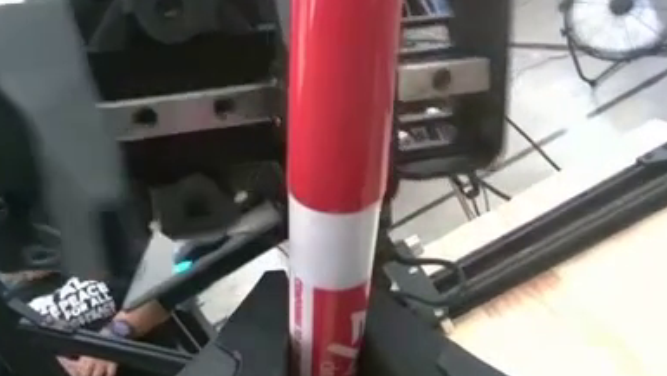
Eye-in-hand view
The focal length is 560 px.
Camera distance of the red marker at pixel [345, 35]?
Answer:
That's 5.2 centimetres.
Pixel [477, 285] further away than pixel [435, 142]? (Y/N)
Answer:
Y.
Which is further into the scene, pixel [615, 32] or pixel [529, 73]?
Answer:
Looks like pixel [529, 73].
